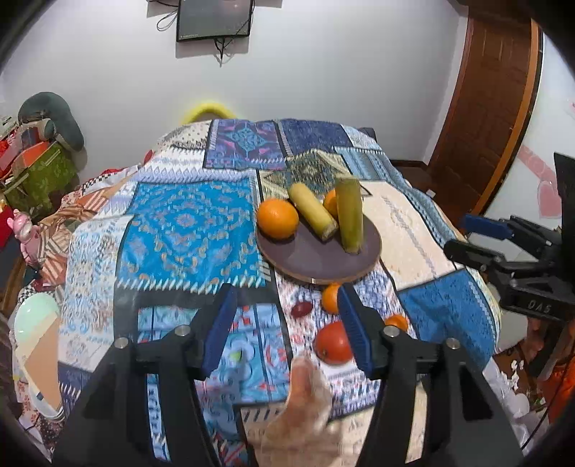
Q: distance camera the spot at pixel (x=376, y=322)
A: 0.079 m
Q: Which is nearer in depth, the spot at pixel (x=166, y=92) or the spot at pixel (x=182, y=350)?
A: the spot at pixel (x=182, y=350)
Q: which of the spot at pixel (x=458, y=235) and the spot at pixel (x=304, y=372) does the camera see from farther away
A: the spot at pixel (x=458, y=235)
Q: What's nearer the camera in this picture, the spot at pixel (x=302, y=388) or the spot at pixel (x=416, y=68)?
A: the spot at pixel (x=302, y=388)
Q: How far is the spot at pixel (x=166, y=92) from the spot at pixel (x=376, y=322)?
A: 1.416 m
